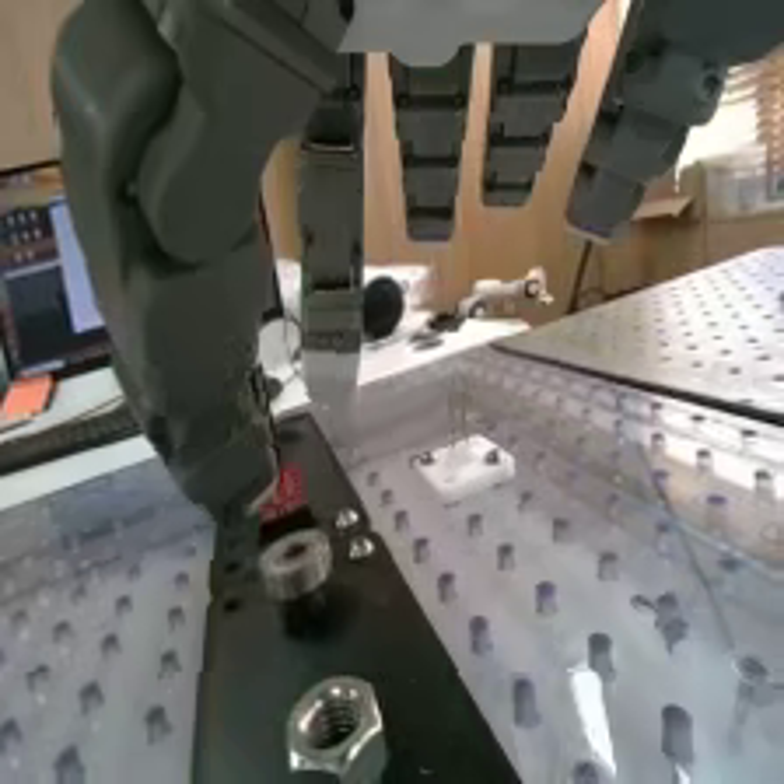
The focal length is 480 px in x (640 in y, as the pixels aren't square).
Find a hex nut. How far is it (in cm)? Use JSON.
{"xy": [337, 729], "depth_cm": 10.1}
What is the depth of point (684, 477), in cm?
19.1
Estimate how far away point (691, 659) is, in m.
0.120
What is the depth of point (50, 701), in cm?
16.2
